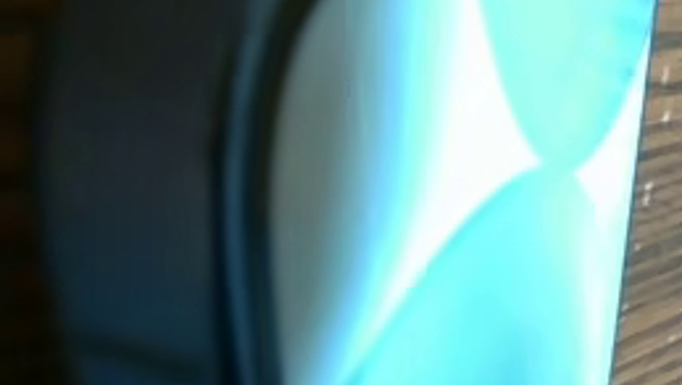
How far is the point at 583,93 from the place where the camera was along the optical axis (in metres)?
0.08

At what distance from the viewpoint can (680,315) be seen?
0.12 meters

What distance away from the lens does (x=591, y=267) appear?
92 mm

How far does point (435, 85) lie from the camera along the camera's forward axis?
2.53 inches

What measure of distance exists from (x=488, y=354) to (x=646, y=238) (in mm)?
43

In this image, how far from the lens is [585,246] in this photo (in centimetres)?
9.0

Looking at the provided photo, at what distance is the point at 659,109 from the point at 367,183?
56mm

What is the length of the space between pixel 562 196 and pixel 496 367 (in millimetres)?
18

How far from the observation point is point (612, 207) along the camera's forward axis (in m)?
0.09

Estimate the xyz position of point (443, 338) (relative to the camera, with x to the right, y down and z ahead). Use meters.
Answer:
(0.009, 0.012, 0.071)

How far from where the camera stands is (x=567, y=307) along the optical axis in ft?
0.29

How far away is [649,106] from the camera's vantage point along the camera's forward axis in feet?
0.33

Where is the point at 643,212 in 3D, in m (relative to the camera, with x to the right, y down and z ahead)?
(0.039, 0.002, 0.107)

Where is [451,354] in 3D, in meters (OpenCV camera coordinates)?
(0.010, 0.014, 0.072)

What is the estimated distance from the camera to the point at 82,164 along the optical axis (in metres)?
0.06

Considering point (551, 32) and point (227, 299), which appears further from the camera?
point (551, 32)

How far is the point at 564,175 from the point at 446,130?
22 millimetres

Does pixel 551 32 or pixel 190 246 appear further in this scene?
pixel 551 32

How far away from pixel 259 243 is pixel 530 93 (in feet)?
0.10

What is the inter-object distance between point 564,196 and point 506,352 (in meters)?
0.02
